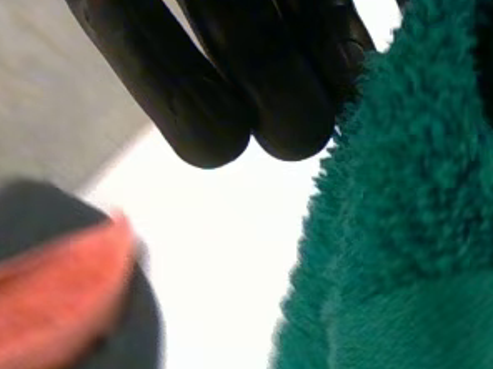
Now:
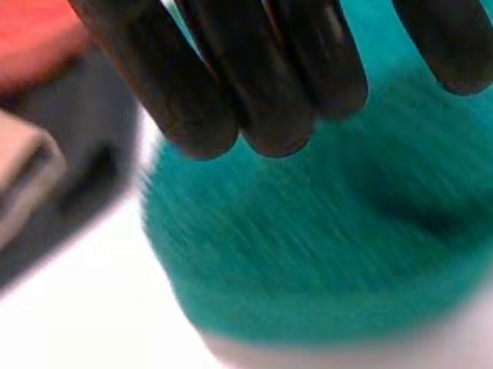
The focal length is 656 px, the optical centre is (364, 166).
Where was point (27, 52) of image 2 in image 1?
[55, 339]
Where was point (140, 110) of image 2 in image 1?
out of view
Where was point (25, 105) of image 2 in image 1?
out of view
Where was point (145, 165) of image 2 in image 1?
out of view
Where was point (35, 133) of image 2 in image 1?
out of view
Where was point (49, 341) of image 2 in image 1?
out of view
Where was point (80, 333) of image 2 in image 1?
out of view
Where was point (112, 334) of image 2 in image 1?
out of view
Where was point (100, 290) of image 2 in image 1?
out of view
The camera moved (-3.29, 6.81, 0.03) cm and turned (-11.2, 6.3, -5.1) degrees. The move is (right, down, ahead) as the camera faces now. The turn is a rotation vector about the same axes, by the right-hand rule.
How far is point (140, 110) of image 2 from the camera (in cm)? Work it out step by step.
Same point in image 1: out of view, so can't triangulate
Depth ≈ 31.9 cm
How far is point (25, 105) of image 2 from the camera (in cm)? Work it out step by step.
Same point in image 1: out of view, so can't triangulate
Depth ≈ 33.7 cm
